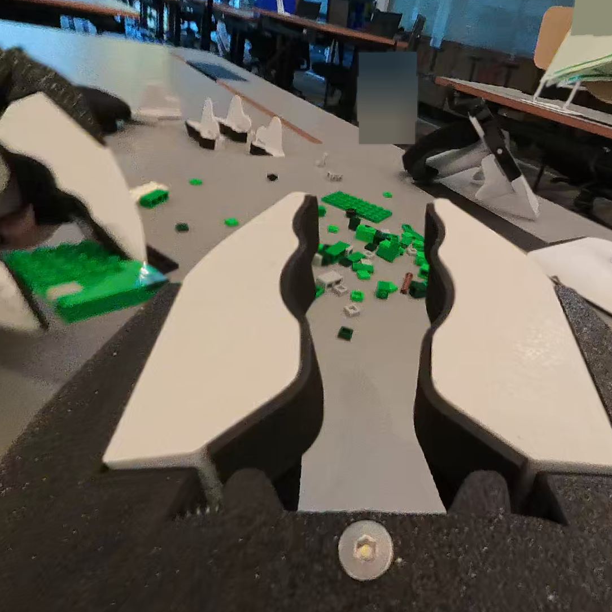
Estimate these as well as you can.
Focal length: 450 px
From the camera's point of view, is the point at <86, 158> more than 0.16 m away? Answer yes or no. yes
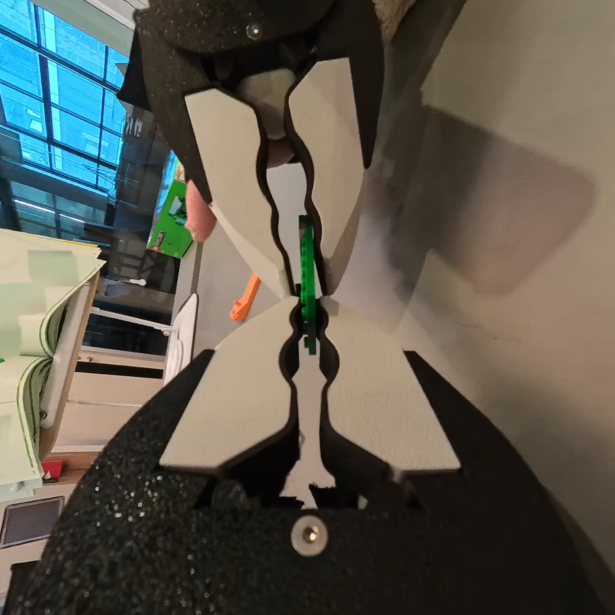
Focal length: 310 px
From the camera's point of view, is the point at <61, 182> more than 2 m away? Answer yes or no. yes
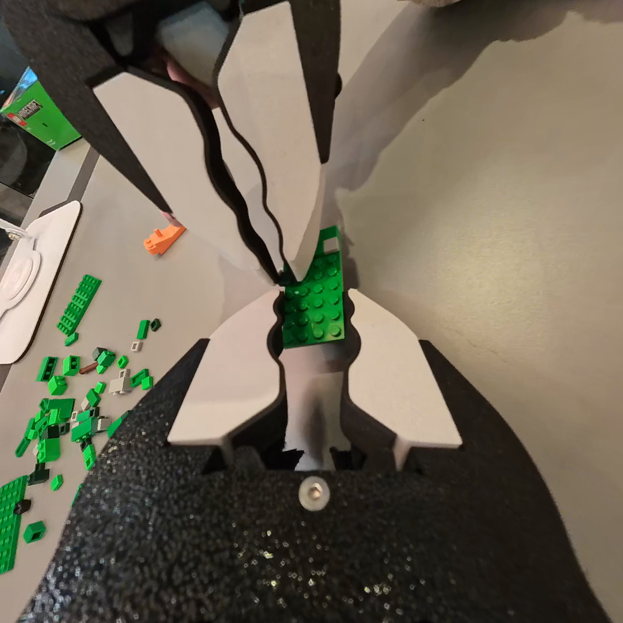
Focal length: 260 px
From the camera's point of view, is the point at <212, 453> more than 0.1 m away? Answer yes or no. no
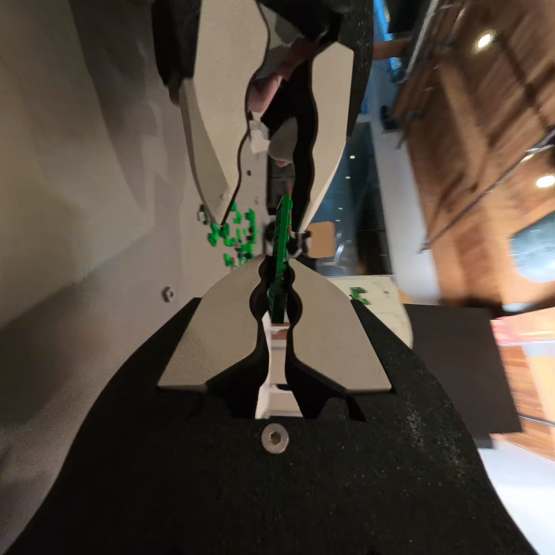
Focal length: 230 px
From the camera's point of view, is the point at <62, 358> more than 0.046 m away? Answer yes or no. yes
